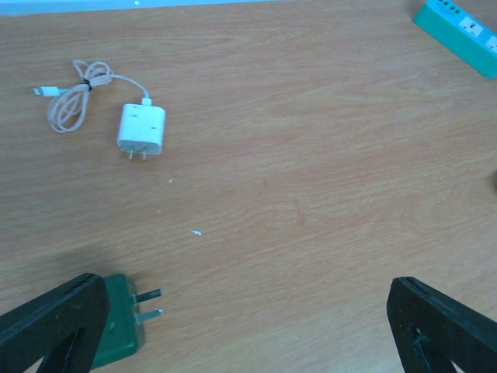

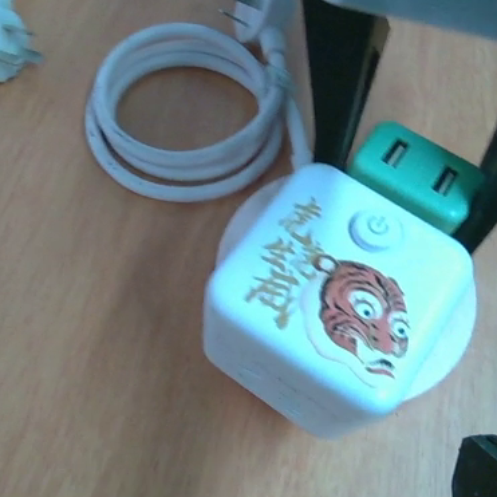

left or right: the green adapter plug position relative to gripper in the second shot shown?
right

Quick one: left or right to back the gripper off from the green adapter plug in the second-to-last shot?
right

